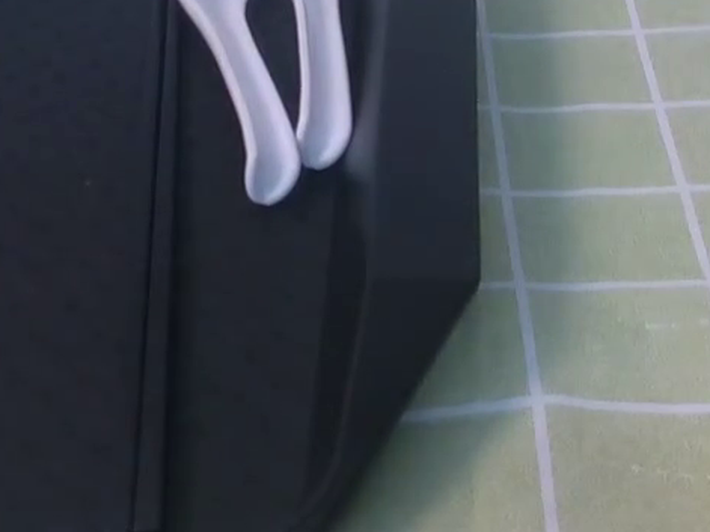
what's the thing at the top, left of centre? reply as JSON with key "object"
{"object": "pair of smooth white prongs with rounded ends"}

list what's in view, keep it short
black tray-like object, white two-pronged item, green surface with white grid lines

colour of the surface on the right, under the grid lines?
pale green

Quick one: depth of the tray located at (428, 166)?
14.0 in

